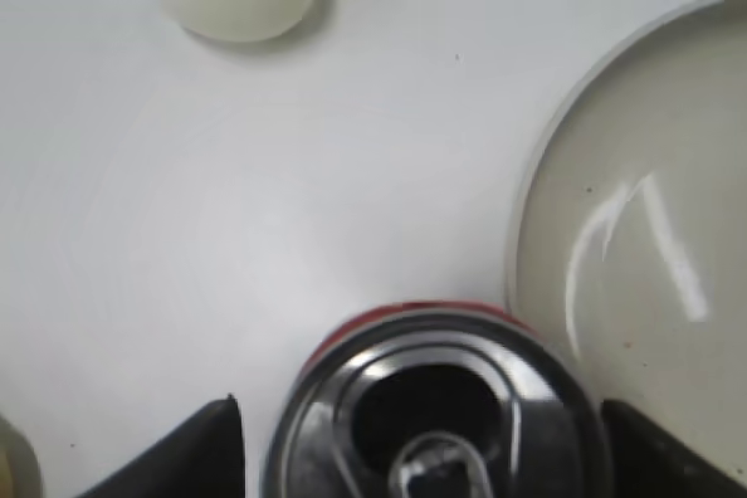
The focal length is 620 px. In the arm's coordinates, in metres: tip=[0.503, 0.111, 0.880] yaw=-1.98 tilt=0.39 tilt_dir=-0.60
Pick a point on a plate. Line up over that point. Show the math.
Plate: pixel (658, 264)
Where the gripper would land: (417, 451)
Error right in the image ≈ 0.096 m
Error up in the image ≈ 0.044 m
Image right, in the arm's axes = (cos(yaw), sin(yaw)) = (cos(-1.98), sin(-1.98)) = (-0.398, -0.917)
Image up, in the arm's axes = (-sin(yaw), cos(yaw)) = (0.917, -0.398)
Move = error right × image right + error up × image up = 0.096 × (-0.398, -0.917) + 0.044 × (0.917, -0.398) = (0.002, -0.106) m
Target = tip + move = (0.503, 0.111) + (0.002, -0.106) = (0.505, 0.005) m
Distance to move = √(0.002² + (-0.106)²) = 0.106 m
Lined up before moving (within 0.02 m)? 0.106 ≥ 0.02, so no
